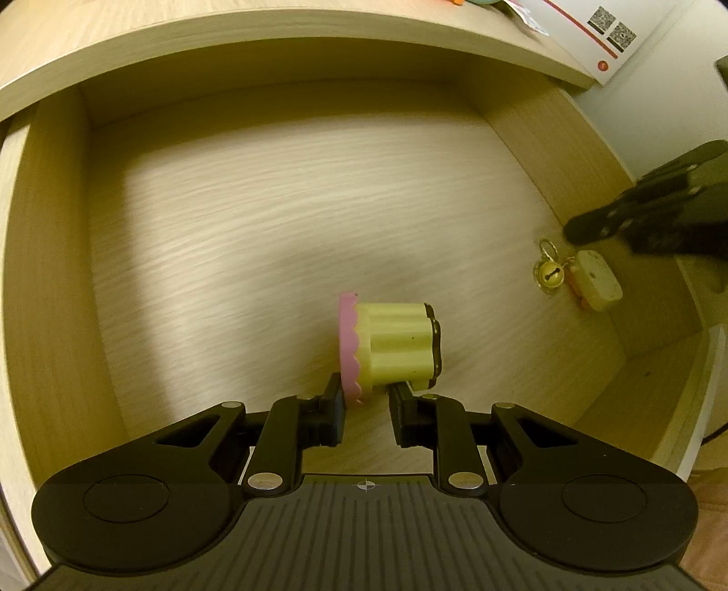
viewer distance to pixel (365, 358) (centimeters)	11.6
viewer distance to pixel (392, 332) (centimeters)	12.2
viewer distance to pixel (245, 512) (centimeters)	5.1
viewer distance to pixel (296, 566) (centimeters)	4.1
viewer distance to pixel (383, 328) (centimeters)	12.2
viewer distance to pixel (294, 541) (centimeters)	4.6
